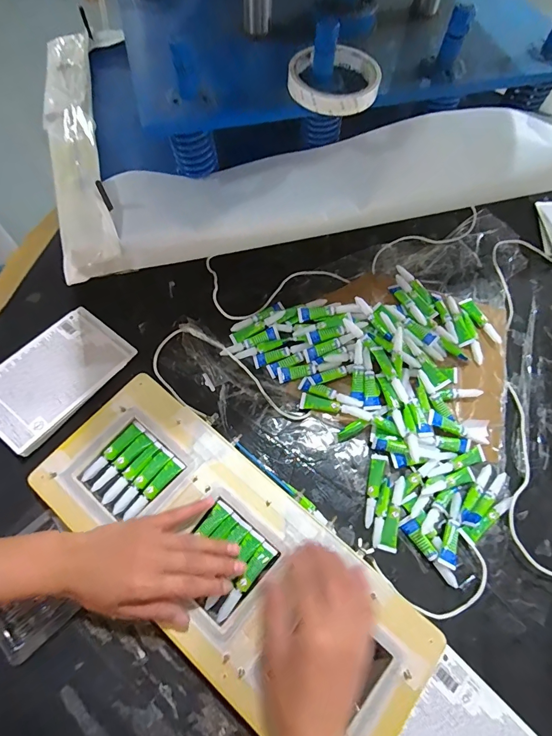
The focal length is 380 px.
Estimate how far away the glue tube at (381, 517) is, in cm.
43.4
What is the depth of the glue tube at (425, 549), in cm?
41.9
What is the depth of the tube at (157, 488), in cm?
41.3
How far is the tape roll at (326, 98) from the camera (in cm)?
37.8
